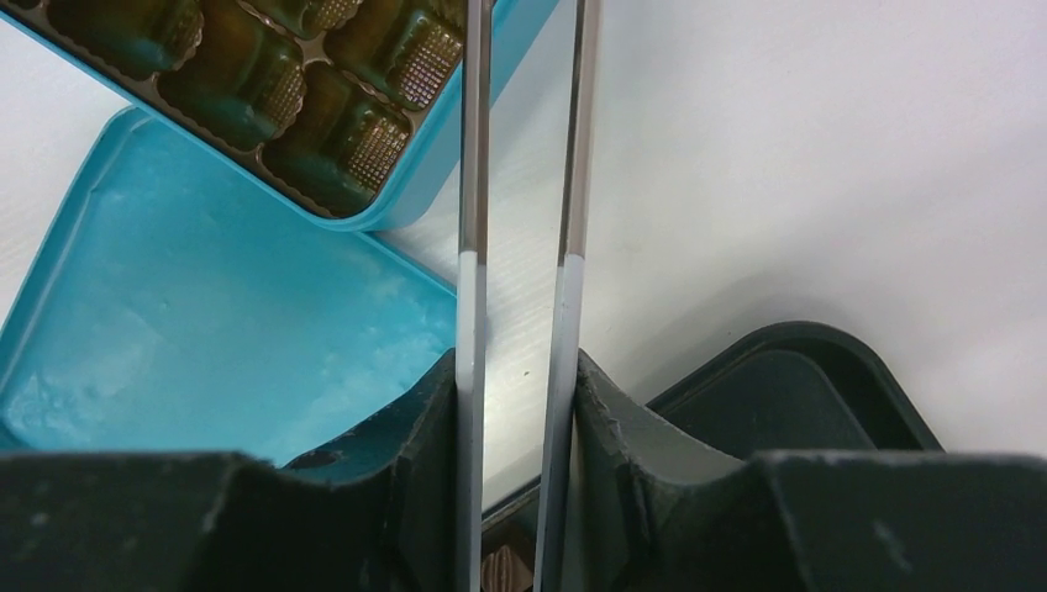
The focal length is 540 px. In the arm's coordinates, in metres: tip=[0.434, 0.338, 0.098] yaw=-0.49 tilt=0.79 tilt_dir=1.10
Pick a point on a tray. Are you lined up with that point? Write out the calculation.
Tray: at (224, 327)
Going straight down, the gripper lands at: (522, 317)
Offset right in the image ≈ -0.134 m
Offset up in the image ≈ -0.004 m
Image right, in the arm's axes = (cos(yaw), sin(yaw)) = (cos(-0.49), sin(-0.49)) = (0.882, -0.471)
Image up, in the arm's axes = (-sin(yaw), cos(yaw)) = (0.471, 0.882)
Move = offset right × image right + offset up × image up = -0.134 × (0.882, -0.471) + (-0.004) × (0.471, 0.882) = (-0.120, 0.060) m
Target = tip + move = (0.434, 0.338) + (-0.120, 0.060) = (0.314, 0.398) m
Length of the move = √((-0.120)² + 0.060²) = 0.134 m
Lined up (within 0.02 m)? 0.134 ≥ 0.02, so no
